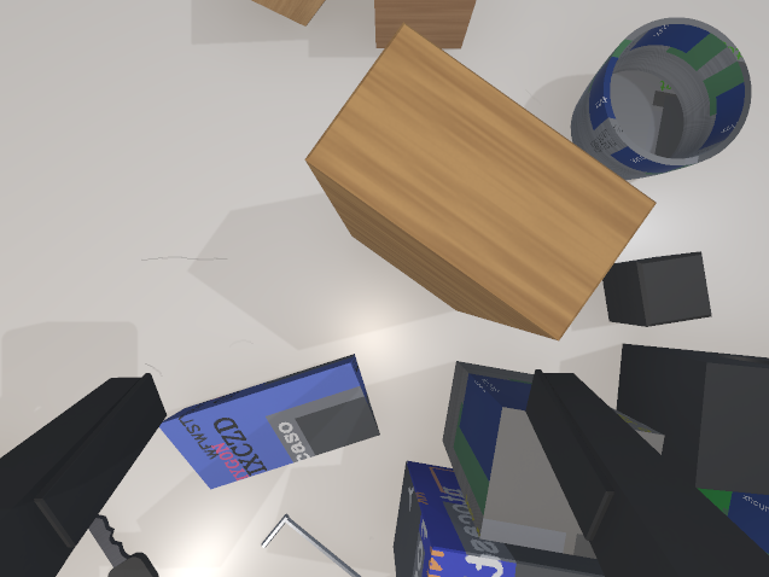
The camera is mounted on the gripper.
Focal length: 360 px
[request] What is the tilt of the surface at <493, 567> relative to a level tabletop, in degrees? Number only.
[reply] 10
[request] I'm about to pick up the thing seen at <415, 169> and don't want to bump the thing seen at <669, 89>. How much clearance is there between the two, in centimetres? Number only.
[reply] 6
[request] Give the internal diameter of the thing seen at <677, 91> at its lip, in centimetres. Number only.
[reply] 6
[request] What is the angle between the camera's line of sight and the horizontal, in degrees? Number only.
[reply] 90
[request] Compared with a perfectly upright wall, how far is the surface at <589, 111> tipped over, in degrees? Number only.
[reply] 6
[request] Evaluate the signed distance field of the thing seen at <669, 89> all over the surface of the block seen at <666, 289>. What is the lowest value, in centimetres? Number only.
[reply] 4
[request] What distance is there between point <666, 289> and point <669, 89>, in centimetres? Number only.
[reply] 10
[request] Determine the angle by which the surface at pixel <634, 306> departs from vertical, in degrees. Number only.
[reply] 0
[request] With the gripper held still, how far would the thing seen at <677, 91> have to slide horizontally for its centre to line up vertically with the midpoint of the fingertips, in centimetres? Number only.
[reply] 18
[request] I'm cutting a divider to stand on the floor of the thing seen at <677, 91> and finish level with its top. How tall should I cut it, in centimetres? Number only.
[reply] 3
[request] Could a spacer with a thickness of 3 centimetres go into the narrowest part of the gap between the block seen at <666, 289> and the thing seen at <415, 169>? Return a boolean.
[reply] true
